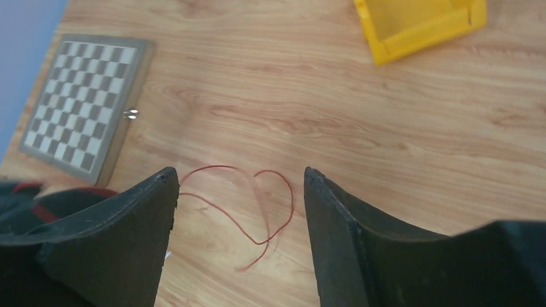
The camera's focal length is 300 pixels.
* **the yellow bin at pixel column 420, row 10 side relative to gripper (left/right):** right
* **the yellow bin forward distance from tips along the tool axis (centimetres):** 29.7
